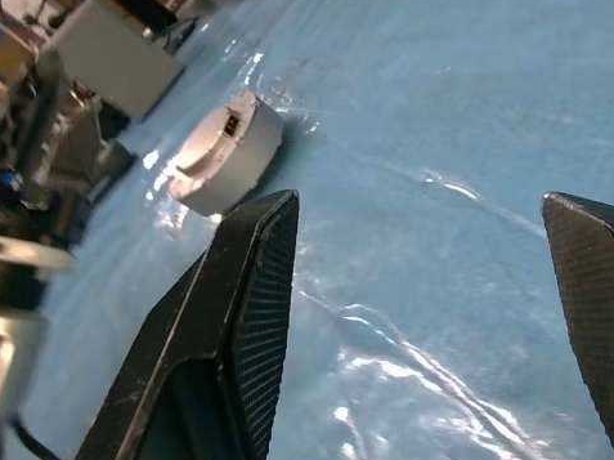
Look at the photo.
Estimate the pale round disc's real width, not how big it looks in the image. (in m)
0.087
